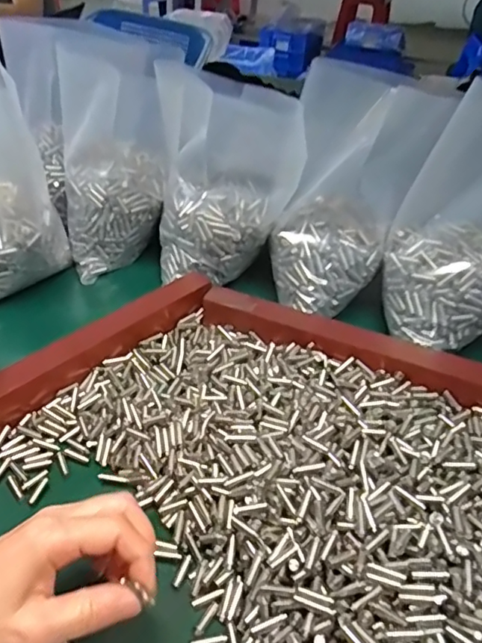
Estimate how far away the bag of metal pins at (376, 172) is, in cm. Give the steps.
Edges: (386, 71), (331, 317)
Real span ≈ 23.1 cm
Span in the image = √((386 - 331)² + (317 - 71)²) = 252 px
Focal length ≈ 530 px
Depth = focal length × real span / span in the image = 530 × 23.1 / 252 = 48.6 cm
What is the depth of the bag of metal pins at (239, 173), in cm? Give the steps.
Edges: (218, 75), (224, 285)
Real span ≈ 21.1 cm
Span in the image = √((224 - 218)² + (285 - 75)²) = 210 px
Depth = focal length × real span / span in the image = 530 × 21.1 / 210 = 53.3 cm
